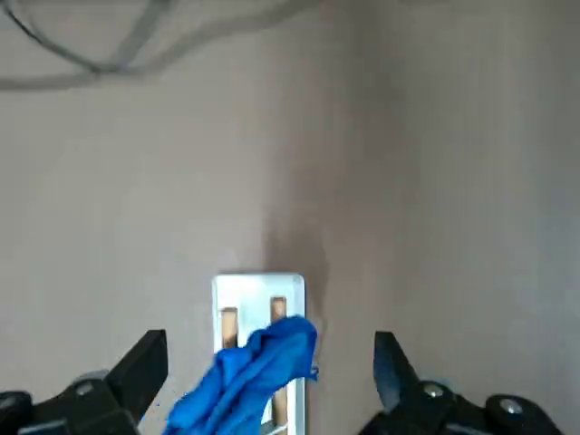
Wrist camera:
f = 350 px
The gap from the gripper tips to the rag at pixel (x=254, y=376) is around 14 centimeters.
